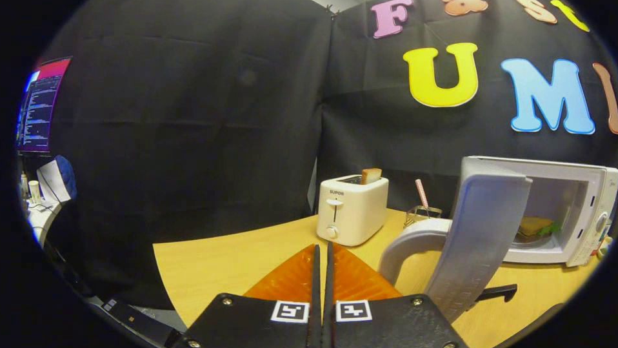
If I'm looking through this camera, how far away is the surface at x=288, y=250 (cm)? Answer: Approximately 41.1 cm.
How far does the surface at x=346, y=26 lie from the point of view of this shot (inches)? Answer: Approximately 36.8 in.
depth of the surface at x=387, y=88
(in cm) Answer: Approximately 75.5 cm.
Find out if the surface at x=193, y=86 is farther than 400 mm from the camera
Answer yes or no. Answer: Yes.
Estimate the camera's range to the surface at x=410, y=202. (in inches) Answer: Approximately 28.1 in.
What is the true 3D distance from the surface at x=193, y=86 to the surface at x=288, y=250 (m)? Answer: Approximately 0.725 m.
